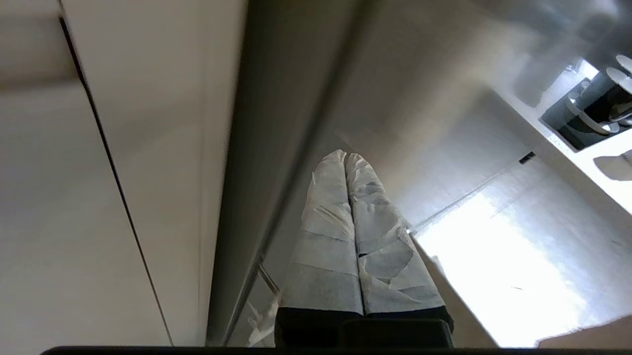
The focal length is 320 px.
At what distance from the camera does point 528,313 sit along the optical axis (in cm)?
126.0

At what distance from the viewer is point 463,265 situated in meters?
1.342

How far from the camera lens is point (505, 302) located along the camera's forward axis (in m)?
1.245
